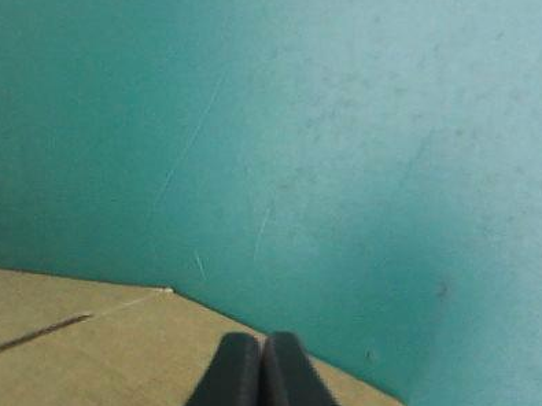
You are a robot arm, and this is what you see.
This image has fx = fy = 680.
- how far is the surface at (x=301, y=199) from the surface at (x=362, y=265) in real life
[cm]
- 3.4 cm
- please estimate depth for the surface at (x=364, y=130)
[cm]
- 25.6 cm
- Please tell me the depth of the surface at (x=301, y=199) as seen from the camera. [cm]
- 26.2 cm
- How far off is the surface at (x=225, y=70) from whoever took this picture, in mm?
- 266 mm
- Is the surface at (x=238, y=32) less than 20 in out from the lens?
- yes
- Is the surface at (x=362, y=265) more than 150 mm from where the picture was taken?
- yes
